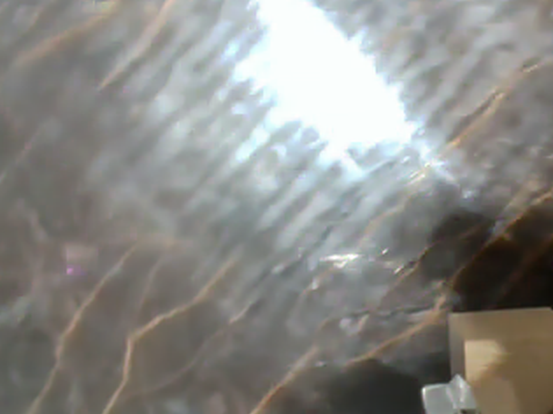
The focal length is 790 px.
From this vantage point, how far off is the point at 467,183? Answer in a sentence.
Seen from the camera, the point at 467,183 lies at a depth of 10.3 inches.
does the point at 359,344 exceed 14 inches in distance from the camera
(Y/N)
N
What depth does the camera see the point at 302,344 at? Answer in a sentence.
The camera is separated from the point at 302,344 by 10.7 inches.
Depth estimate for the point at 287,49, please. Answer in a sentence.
The z-distance from the camera to the point at 287,49 is 10.5 inches.
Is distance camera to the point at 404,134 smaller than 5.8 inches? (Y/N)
N
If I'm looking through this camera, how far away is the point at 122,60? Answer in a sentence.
The depth at the point at 122,60 is 10.8 inches.
